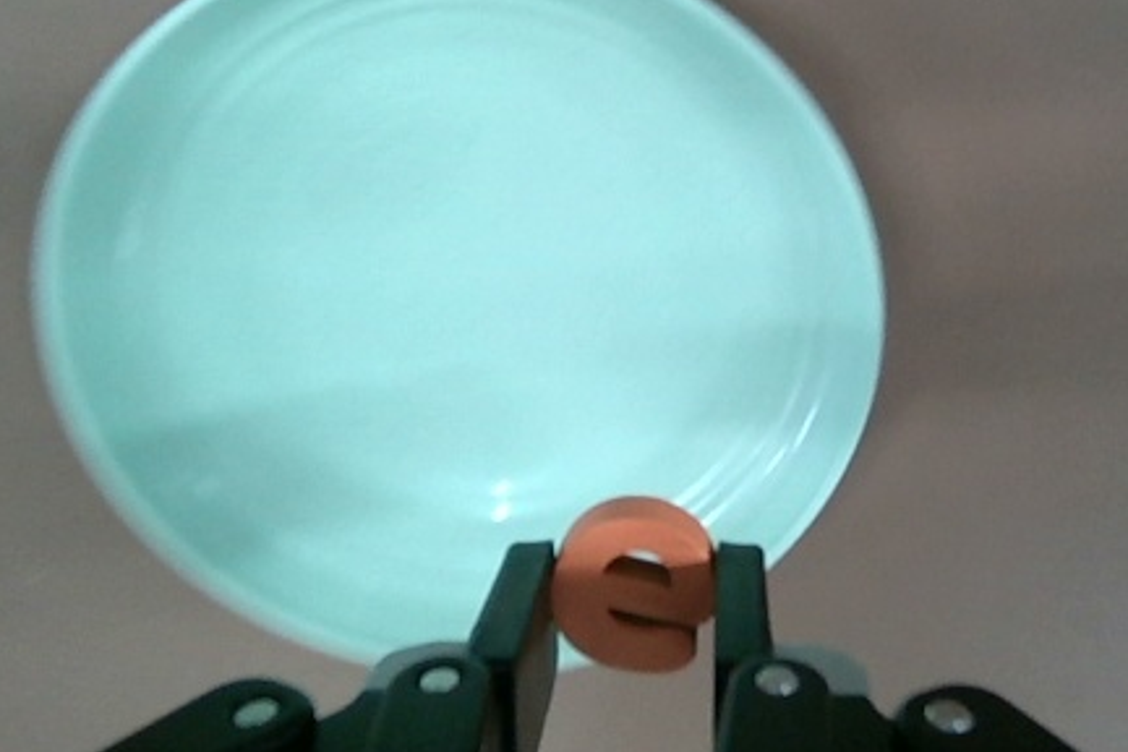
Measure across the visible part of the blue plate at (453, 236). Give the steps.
Real size ≈ 19.6 cm
Edges: (47, 376), (851, 170)
Size in the image = √((851 − 47)² + (376 − 170)²) = 830 px
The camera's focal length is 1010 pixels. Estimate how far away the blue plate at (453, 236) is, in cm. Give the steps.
Depth = focal length × real size ÷ size in the image = 1010 × 19.6 ÷ 830 = 23.9 cm
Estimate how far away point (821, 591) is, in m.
0.30
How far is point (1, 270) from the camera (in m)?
0.25
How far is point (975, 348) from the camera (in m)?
0.28
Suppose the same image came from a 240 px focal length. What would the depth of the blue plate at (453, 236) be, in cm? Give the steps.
Depth = focal length × real size ÷ size in the image = 240 × 19.6 ÷ 830 = 5.7 cm
